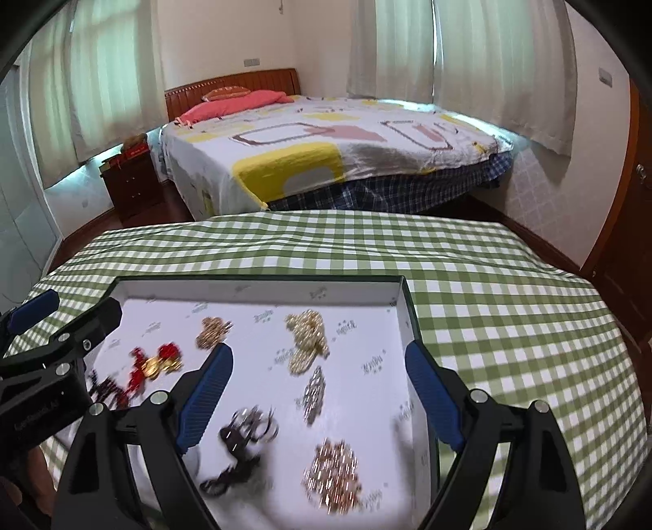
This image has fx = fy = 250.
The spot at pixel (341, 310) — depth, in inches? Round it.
9 inches

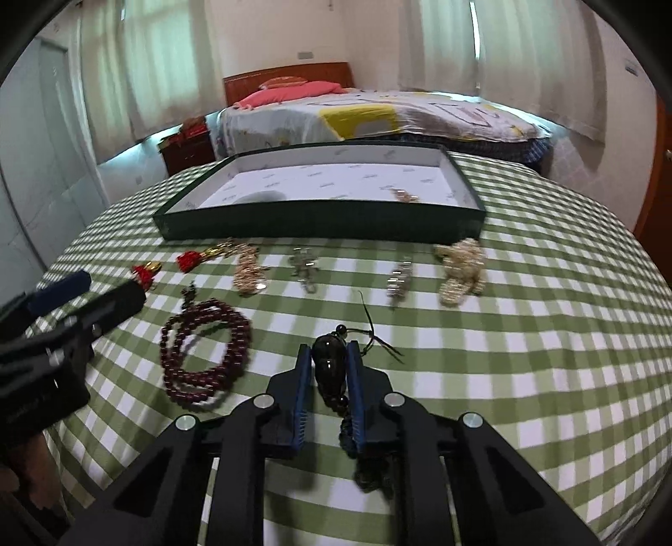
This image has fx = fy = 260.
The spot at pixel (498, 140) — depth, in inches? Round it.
29 inches

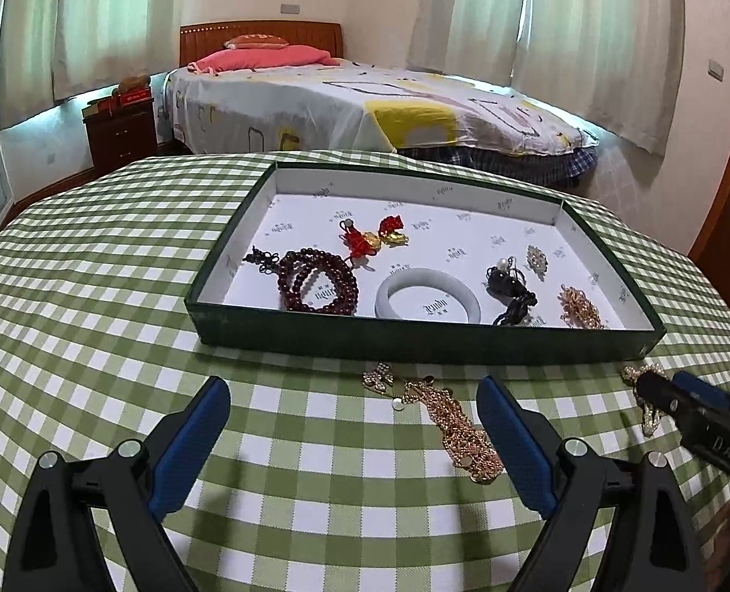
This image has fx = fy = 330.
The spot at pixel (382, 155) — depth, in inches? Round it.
19 inches

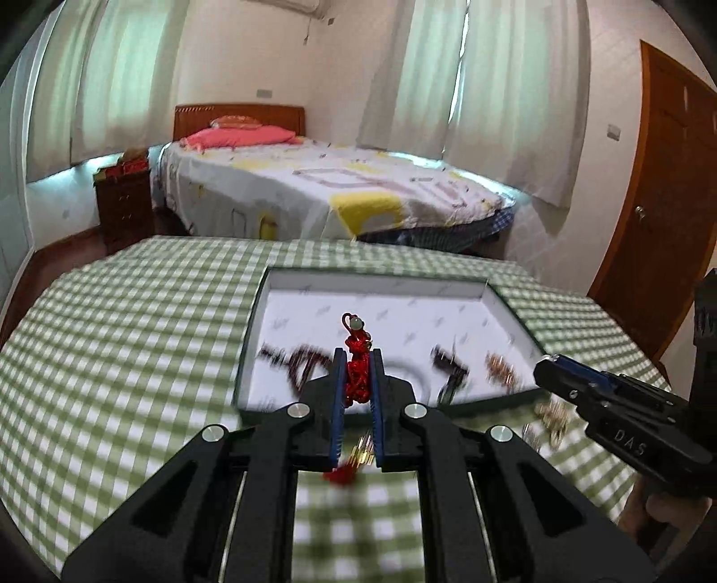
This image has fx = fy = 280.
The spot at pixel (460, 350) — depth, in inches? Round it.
12 inches

